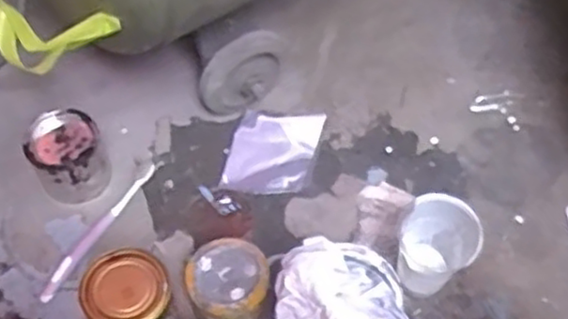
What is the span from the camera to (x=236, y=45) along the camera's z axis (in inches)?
29.40

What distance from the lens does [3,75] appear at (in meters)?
0.830

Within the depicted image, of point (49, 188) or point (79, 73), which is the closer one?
point (49, 188)

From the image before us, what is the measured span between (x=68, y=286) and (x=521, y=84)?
57.7 centimetres

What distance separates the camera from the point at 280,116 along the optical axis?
0.821 m

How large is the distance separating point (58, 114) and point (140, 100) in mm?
127

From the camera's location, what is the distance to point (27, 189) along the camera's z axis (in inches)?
30.11

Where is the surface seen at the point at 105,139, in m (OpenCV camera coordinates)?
(-0.204, -0.023, 0.822)

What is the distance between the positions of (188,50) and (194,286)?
321 millimetres

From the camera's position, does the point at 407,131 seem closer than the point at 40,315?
No

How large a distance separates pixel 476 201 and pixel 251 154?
0.256 metres

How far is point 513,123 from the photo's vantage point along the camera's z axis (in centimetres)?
83.3

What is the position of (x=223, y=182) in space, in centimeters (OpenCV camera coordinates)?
(-6.6, 2.6, 78.6)

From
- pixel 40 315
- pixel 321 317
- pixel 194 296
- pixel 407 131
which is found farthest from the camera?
pixel 407 131

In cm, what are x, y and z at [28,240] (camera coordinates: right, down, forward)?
(-26.8, 8.6, 74.9)

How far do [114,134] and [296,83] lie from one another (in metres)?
0.221

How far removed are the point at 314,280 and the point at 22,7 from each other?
324 mm

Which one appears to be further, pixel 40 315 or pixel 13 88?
pixel 13 88

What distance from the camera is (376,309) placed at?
0.567 meters

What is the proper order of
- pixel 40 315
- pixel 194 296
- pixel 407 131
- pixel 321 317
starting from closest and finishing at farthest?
pixel 321 317 < pixel 194 296 < pixel 40 315 < pixel 407 131

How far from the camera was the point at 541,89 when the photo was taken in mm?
865

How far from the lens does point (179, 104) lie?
0.837m

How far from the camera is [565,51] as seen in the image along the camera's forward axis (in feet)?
2.937
